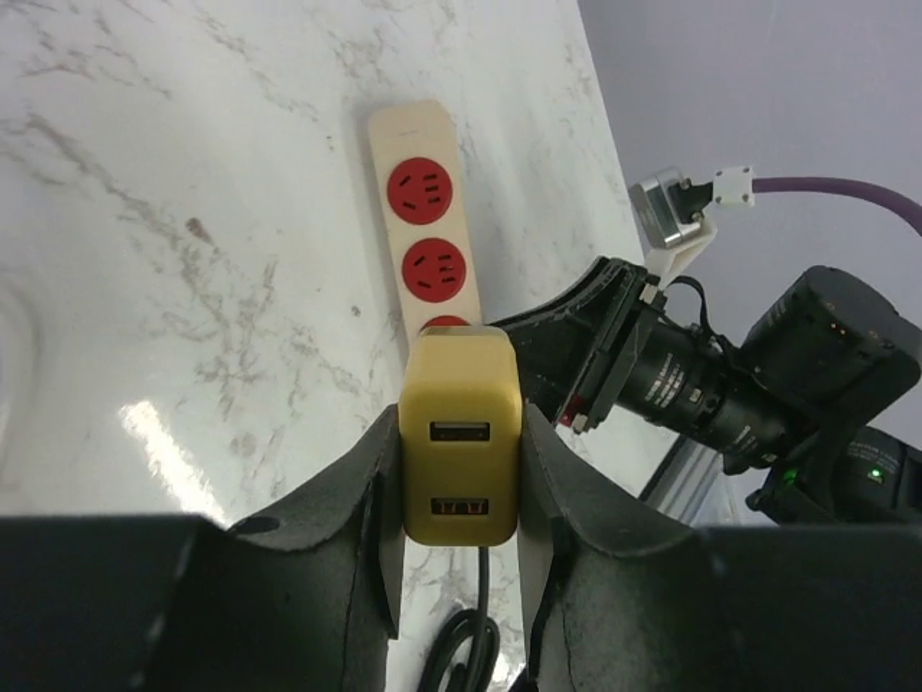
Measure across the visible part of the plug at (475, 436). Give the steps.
Actual span ≈ 2.5 cm
Opposite edges: (401, 436), (520, 436)
Span in the image = 520 − 401 = 119 px
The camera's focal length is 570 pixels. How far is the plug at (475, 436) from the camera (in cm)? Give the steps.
Distance = focal length × actual span ÷ span in the image = 570 × 2.5 ÷ 119 = 12.0 cm
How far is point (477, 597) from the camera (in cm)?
40.1
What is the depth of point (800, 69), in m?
0.481
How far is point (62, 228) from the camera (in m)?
0.228
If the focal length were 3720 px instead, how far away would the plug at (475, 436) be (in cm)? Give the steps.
Distance = focal length × actual span ÷ span in the image = 3720 × 2.5 ÷ 119 = 78.2 cm
